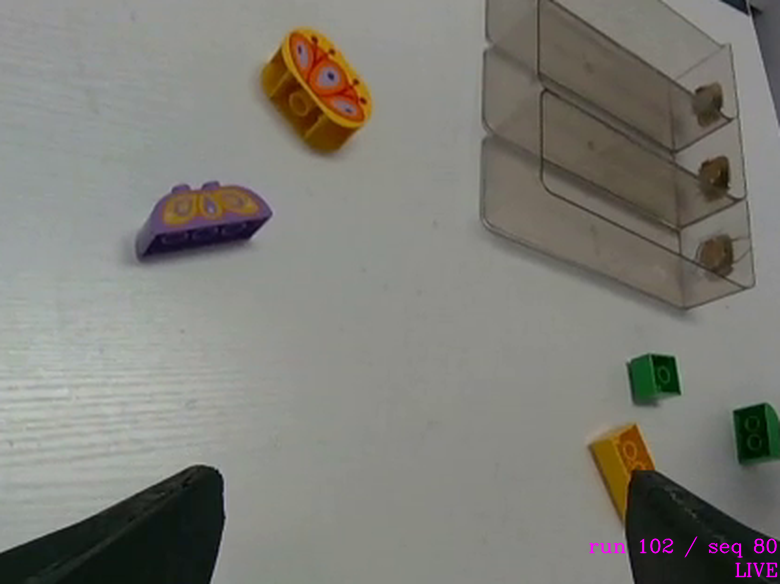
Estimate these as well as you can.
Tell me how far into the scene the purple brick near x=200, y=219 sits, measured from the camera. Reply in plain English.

Approximately 35.2 cm.

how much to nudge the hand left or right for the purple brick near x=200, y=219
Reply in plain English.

That's 11.5 cm to the left.

